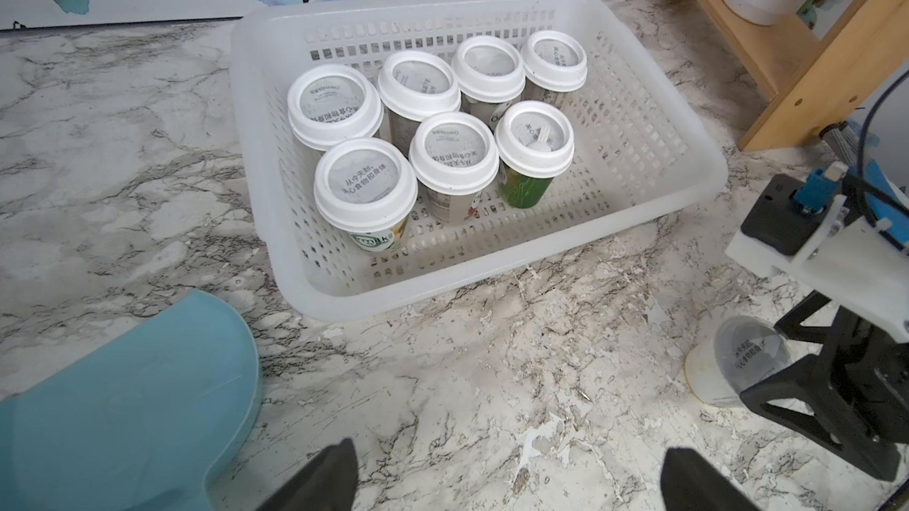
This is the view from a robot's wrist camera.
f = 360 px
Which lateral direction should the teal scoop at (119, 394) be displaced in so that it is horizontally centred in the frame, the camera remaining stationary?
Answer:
Right.
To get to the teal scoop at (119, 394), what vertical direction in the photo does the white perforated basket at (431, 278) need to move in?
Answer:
Down.
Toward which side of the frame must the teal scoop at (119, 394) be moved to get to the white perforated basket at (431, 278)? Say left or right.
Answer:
Right.
